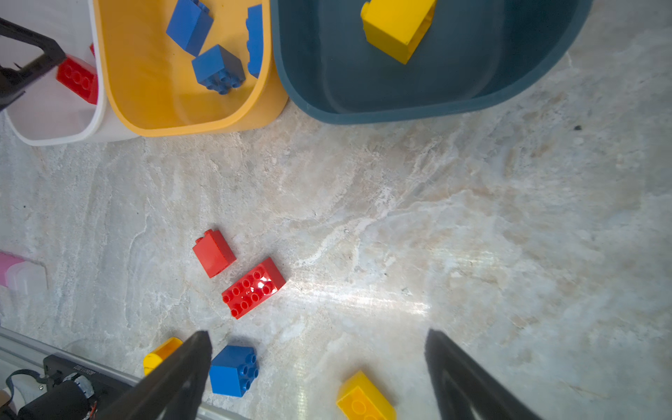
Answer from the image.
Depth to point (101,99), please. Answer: About 20.9 cm.
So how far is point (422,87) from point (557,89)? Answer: About 8.9 cm.
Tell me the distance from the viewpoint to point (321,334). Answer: About 24.5 cm.
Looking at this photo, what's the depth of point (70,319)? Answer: About 37.9 cm.
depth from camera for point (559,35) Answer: About 11.4 cm.
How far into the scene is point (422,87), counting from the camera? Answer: About 18.7 cm.
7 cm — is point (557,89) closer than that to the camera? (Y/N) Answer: N.
